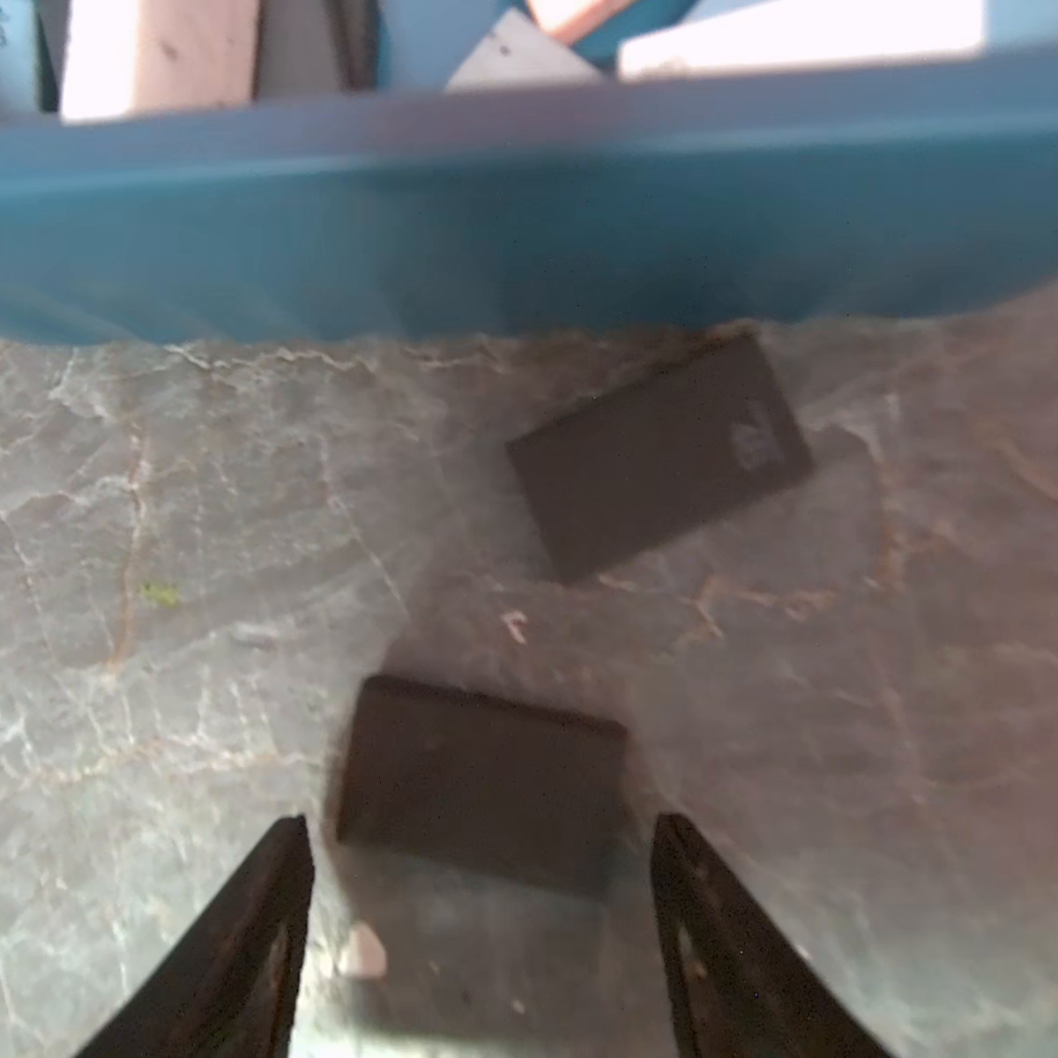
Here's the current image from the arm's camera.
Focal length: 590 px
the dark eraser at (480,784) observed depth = 98 mm.
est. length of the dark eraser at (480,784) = 46 mm.
